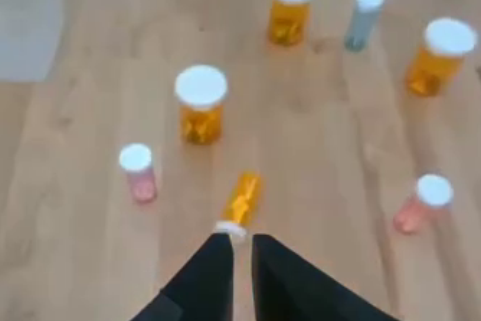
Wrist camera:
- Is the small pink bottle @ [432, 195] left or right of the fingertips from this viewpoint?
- Right.
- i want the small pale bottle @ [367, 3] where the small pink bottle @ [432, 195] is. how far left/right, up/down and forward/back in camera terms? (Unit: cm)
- 1.1 centimeters to the right, 18.4 centimeters down and 10.6 centimeters back.
